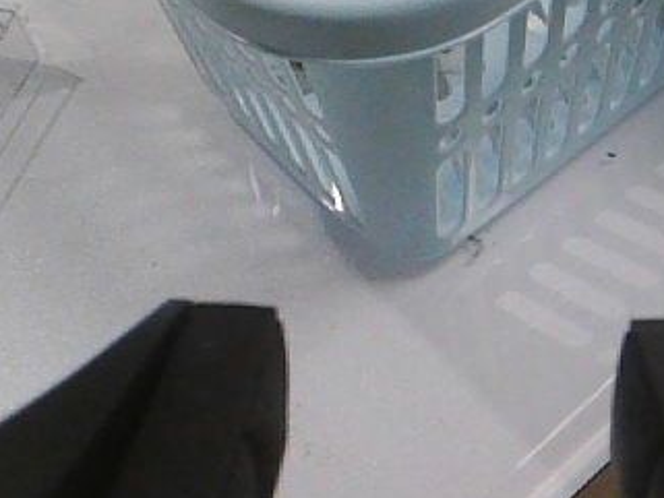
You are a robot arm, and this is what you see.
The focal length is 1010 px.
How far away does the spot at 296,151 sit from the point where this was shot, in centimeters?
Around 41.5 cm.
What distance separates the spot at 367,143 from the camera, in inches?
Its depth is about 13.0 in.
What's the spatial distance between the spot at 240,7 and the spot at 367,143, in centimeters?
About 8.1 cm, straight-line.
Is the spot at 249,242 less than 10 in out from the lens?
No.
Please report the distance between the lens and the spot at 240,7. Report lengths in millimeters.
Approximately 264 mm.
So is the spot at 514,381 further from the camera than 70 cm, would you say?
No.
